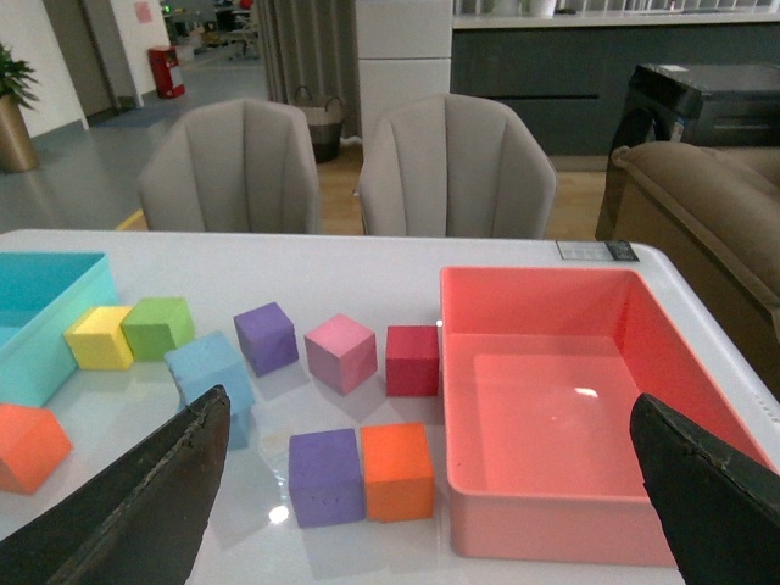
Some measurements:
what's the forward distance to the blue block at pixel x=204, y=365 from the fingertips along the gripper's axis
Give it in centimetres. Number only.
31.1
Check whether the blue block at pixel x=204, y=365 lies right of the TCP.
no
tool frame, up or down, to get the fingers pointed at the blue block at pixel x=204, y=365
down
